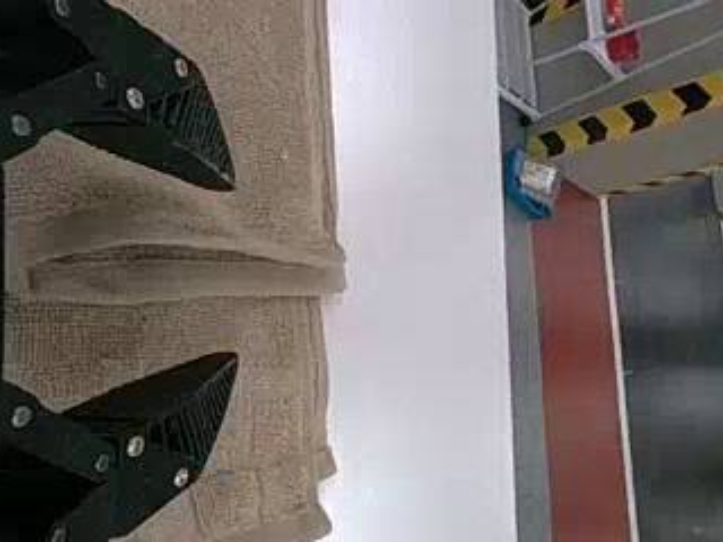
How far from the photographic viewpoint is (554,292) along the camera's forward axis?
2.229 meters

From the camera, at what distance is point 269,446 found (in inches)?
9.45

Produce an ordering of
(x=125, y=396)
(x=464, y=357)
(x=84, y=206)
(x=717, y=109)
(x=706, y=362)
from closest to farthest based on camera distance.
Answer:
(x=125, y=396)
(x=84, y=206)
(x=464, y=357)
(x=717, y=109)
(x=706, y=362)

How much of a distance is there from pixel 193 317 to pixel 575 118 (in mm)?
2136

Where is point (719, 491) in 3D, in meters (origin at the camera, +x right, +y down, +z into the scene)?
(2.905, 1.796, 3.672)

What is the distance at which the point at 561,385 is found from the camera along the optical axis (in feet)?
7.041

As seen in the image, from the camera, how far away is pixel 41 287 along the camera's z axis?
0.609 feet

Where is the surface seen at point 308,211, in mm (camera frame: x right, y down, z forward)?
(-28, -32, 267)

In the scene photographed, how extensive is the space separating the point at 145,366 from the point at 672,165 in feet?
8.565

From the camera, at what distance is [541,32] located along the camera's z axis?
217.9 centimetres

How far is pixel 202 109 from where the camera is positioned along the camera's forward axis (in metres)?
0.172

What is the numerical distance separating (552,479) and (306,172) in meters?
2.115

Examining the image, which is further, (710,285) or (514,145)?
(710,285)

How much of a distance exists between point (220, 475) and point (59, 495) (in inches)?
4.07

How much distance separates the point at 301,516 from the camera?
9.50 inches

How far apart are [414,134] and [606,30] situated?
5.811ft

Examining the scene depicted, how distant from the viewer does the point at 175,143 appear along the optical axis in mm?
161

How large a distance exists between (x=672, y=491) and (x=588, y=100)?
2.588m

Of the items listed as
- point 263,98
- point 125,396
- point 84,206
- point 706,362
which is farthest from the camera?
point 706,362

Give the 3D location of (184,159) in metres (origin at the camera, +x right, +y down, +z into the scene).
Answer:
(-0.059, -0.038, 0.172)

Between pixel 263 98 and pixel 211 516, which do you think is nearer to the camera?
pixel 211 516

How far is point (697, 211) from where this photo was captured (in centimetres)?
456.8

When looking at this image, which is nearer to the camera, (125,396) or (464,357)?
(125,396)
